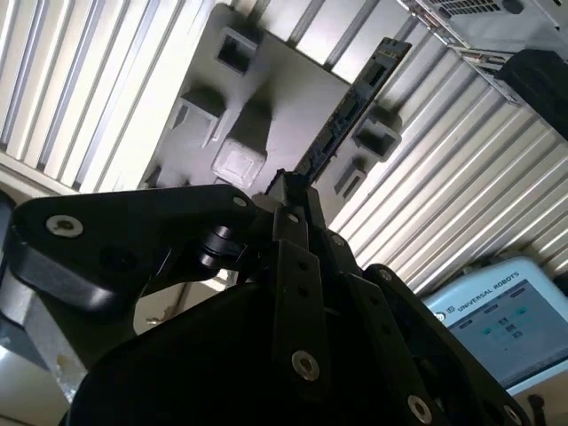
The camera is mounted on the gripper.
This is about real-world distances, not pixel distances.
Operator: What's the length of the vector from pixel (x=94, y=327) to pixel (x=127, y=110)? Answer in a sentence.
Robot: The distance separating pixel (x=94, y=327) and pixel (x=127, y=110) is roughly 0.334 metres.
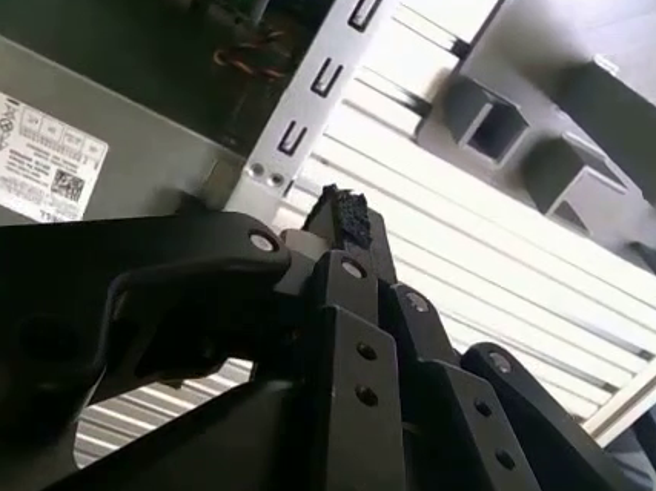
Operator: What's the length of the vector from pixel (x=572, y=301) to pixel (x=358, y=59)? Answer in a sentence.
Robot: The distance separating pixel (x=572, y=301) and pixel (x=358, y=59) is roughly 0.322 metres.
